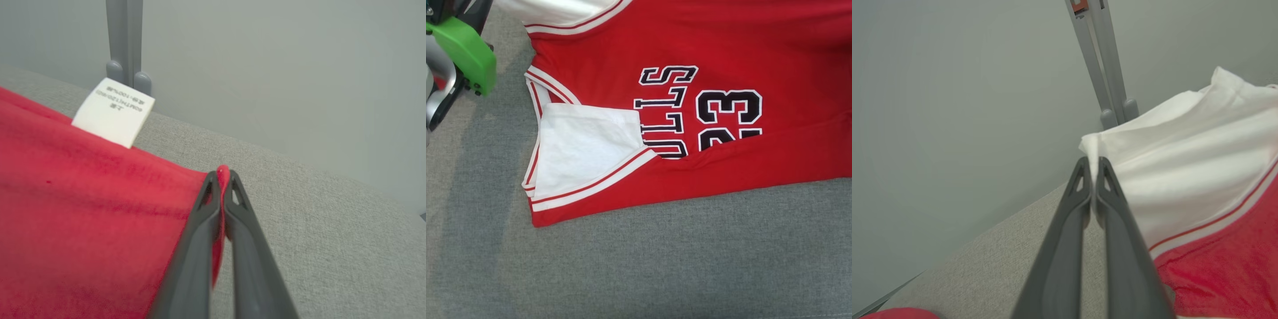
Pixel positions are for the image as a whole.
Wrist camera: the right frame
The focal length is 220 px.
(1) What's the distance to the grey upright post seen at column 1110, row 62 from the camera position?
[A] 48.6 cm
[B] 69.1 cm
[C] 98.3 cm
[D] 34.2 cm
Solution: [A]
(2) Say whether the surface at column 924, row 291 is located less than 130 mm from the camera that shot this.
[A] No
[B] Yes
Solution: [A]
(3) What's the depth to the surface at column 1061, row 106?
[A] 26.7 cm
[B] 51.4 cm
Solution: [B]
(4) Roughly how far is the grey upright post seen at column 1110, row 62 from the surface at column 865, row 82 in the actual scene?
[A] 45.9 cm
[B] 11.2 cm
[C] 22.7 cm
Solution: [A]
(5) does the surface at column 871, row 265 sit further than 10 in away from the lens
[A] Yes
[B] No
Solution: [A]
